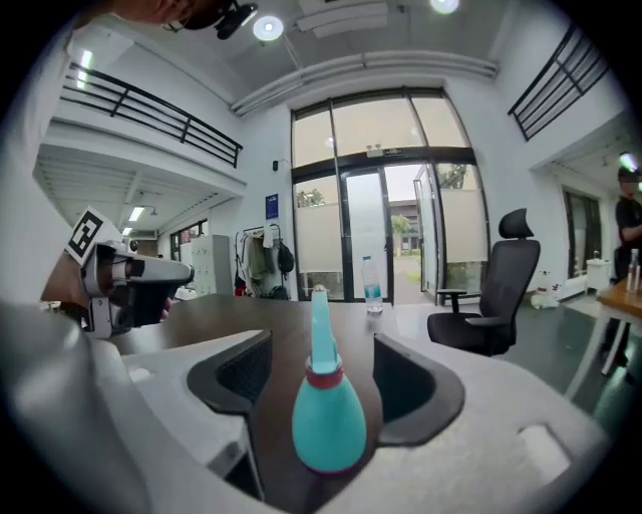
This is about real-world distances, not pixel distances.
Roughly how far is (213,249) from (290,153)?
2.470 meters

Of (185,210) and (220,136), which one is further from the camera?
(185,210)

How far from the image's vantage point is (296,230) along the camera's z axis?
2.832 metres

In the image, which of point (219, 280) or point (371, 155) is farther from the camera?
point (219, 280)

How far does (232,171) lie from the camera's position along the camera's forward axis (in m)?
2.377

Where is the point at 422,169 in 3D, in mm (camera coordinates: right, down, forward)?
(1744, -1571, 2151)

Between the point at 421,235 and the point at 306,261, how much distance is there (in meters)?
2.198

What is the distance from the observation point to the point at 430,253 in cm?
231.7

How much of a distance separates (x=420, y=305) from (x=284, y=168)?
11.339 feet

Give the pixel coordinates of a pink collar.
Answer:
(324, 378)

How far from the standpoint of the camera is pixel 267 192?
2.638 meters

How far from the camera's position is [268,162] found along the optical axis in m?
2.617

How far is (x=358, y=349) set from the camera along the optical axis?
33.5 cm

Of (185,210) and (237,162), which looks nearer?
(237,162)

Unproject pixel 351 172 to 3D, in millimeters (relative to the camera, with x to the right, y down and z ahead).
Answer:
(504, -1529, 2444)

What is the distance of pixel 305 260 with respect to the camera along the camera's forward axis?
9.297 ft

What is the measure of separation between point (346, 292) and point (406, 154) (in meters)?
2.602

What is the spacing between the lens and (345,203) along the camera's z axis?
251.7 centimetres
